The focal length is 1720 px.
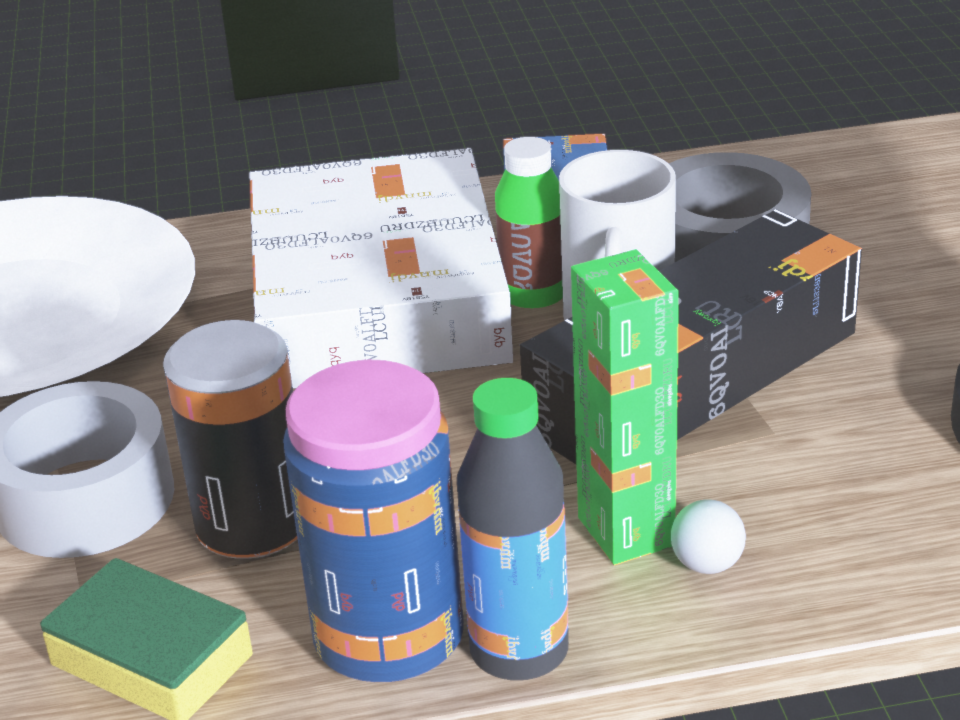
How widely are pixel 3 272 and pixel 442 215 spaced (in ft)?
1.064

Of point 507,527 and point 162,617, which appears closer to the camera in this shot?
point 507,527

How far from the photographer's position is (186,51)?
370.4cm

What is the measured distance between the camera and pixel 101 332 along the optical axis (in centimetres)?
115.8

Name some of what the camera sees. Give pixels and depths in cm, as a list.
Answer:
- bottle (513, 537): 82.2 cm

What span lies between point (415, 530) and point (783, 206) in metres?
0.450

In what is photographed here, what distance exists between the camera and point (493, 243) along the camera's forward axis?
3.700 feet

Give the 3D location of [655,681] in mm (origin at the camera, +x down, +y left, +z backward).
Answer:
(162, -89, -872)

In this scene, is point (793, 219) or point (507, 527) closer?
point (507, 527)

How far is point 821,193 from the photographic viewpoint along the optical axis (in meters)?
1.270

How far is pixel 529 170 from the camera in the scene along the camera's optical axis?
1111 mm

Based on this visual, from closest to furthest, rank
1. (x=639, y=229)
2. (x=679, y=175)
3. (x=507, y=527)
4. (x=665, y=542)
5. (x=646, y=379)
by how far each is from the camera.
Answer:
(x=507, y=527) < (x=646, y=379) < (x=665, y=542) < (x=639, y=229) < (x=679, y=175)

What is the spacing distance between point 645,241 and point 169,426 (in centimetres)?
31.8

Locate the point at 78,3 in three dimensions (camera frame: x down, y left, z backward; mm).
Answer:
(-819, 922, -3960)

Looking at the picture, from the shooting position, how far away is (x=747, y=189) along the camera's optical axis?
1.219m

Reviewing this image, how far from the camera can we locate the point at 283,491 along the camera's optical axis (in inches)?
37.21

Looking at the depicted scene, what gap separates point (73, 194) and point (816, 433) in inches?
94.22

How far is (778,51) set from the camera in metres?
3.542
